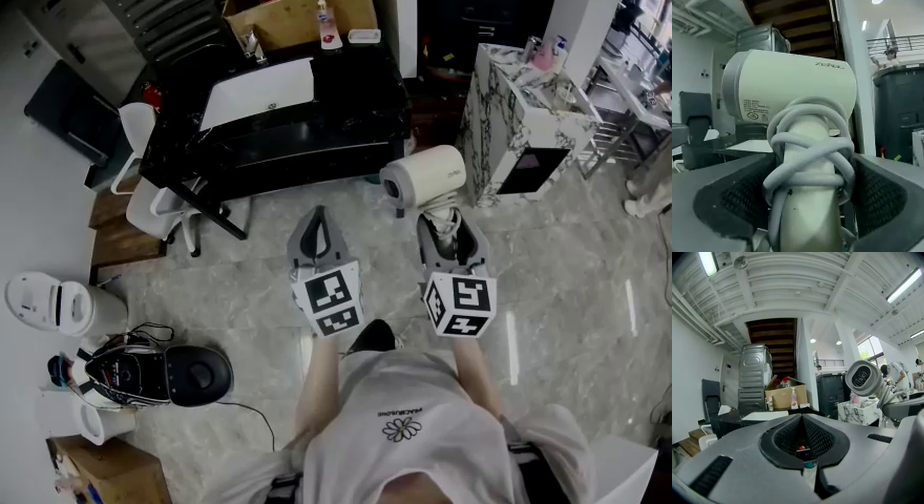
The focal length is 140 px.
**Question:** Is the spot at <718, 155> at a shallower depth than the spot at <846, 12>?
**Answer:** Yes

**Question:** Relative to the camera, is the spot at <757, 14> nearer than the spot at <684, 80>?
**Answer:** Yes

**Question:** The spot at <837, 54> is how far from the camera in millimeters? A rough figure will do.
**Answer:** I'd say 2304 mm.

**Question:** distance from camera to the spot at <894, 158> in millimeters? A rough figure will do.
**Answer:** That's 1170 mm.

**Question:** Estimate how far from the lens the spot at <855, 10> is. I need it in millimeters. A rough figure will do.
**Answer:** Roughly 975 mm.

